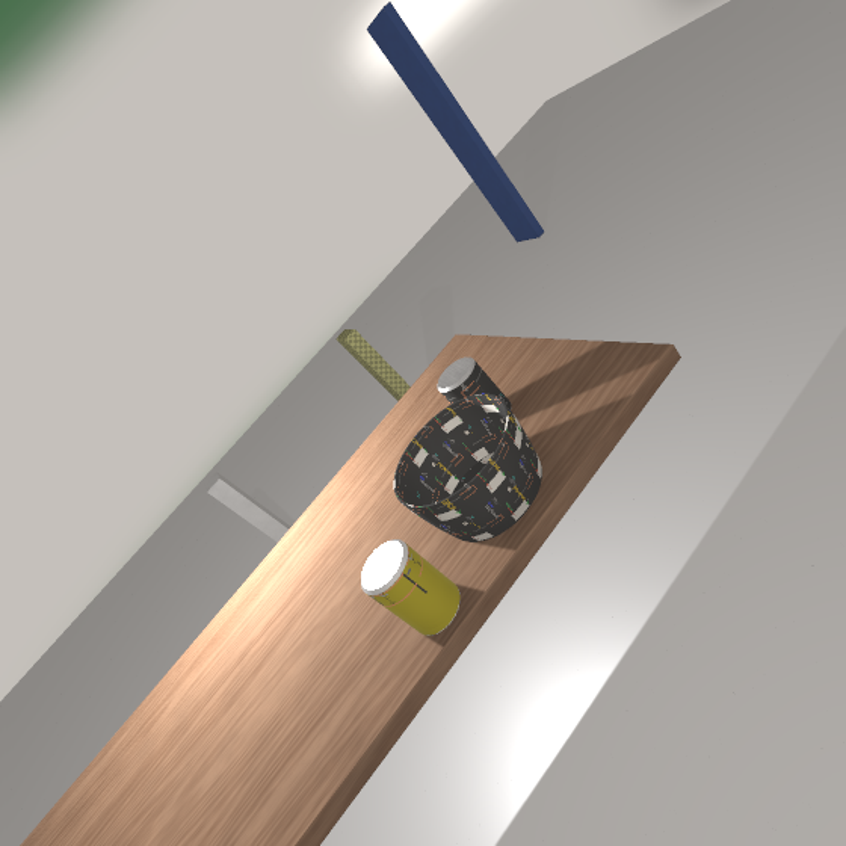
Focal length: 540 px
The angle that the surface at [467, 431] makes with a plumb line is 8°.
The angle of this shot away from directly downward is 63°.
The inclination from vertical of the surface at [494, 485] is 5°.
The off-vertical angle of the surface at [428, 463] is 7°.
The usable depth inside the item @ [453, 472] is 4.0 inches.
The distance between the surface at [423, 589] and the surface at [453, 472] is 9.6 inches.
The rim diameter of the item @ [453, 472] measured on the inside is 7.4 inches.
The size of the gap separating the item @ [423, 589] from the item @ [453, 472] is 1.8 inches.
